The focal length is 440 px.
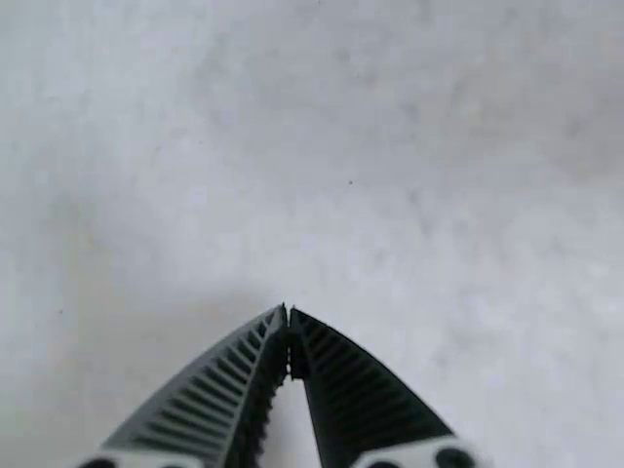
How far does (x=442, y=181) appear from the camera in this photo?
0.140 meters

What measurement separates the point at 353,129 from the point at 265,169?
3.2 centimetres

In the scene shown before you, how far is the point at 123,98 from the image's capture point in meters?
0.156

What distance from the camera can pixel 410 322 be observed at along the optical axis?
5.33 inches

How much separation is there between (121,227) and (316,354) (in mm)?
83

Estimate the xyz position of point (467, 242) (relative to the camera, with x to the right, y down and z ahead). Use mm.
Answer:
(51, 4, 137)

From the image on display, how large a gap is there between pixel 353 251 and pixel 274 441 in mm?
62

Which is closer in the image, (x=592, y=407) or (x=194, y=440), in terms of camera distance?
(x=194, y=440)

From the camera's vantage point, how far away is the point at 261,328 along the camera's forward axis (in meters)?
0.118

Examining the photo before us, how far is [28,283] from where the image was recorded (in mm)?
151

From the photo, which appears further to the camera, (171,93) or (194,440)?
(171,93)

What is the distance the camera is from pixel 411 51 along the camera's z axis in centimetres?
14.7

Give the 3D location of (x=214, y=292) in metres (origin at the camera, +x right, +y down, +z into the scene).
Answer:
(-0.029, 0.021, 0.143)

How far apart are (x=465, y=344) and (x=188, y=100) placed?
0.393 ft

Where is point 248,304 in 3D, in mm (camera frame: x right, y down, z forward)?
(-17, 24, 142)

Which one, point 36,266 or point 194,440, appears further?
point 36,266

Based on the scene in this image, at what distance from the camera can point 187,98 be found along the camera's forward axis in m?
0.153

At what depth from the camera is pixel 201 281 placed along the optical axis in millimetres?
144

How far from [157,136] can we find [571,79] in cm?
13.6

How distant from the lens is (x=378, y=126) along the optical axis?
14.5 centimetres

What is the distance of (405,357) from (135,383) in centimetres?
8.6
